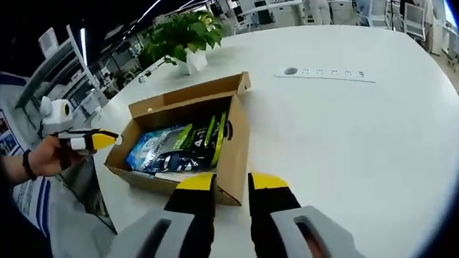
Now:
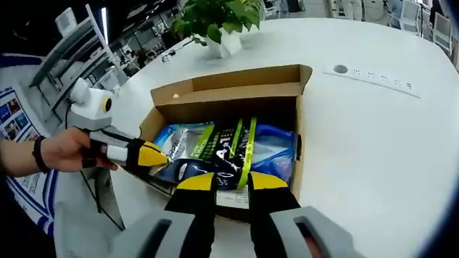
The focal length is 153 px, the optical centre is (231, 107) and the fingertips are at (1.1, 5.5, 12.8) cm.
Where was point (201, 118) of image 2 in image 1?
[169, 124]
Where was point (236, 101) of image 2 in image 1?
[191, 105]
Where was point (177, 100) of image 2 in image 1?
[150, 111]
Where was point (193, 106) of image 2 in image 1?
[162, 114]
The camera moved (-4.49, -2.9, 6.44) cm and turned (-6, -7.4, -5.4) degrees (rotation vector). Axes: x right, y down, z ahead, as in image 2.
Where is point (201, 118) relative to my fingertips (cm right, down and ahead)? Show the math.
Match in image 1: (169, 124)
Lens distortion: small
Without the rotation = (169, 124) rotated by (6, 7.4, 5.4) degrees = (191, 103)
Parallax in y = 103 - 118 = -15 px
Pixels from centre = 103 - 107 = -4 px
Depth = (focal length * move down - pixels from centre * move ahead) / parallax = (153 * (-2.9) - (-4) * 6.44) / (-15) = (-443.7 - (-25.76)) / (-15) = -417.94 / (-15) = 27.9 cm
Right of the camera = (x - centre x) * depth / focal length = (201 - 231) * 27.9 / 153 = -5.5 cm
Down from the camera = (y - centre y) * depth / focal length = (118 - 107) * 27.9 / 153 = 2.0 cm
From the fingertips = (right, down, depth) - fingertips = (-5.5, 2.0, 27.9) - (1.1, 5.5, 12.8) = (-6.6, -3.5, 15.1) cm
Is that point where the fingertips would close? no
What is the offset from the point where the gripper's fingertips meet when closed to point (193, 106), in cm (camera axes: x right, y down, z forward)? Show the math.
Match in image 1: (162, 114)
Lens distortion: small
Without the rotation = (162, 114) rotated by (6, 7.4, 5.4) degrees = (185, 93)
Parallax in y = 93 - 106 = -13 px
Pixels from centre = 93 - 107 = -14 px
Depth = (focal length * move down - pixels from centre * move ahead) / parallax = (153 * (-2.9) - (-14) * 6.44) / (-13) = (-443.7 - (-90.16)) / (-13) = -353.54 / (-13) = 27.2 cm
Right of the camera = (x - centre x) * depth / focal length = (193 - 231) * 27.2 / 153 = -6.8 cm
Down from the camera = (y - centre y) * depth / focal length = (106 - 107) * 27.2 / 153 = -0.2 cm
From the fingertips = (right, down, depth) - fingertips = (-6.8, -0.2, 27.2) - (1.1, 5.5, 12.8) = (-7.9, -5.7, 14.4) cm
Is that point where the fingertips would close? no
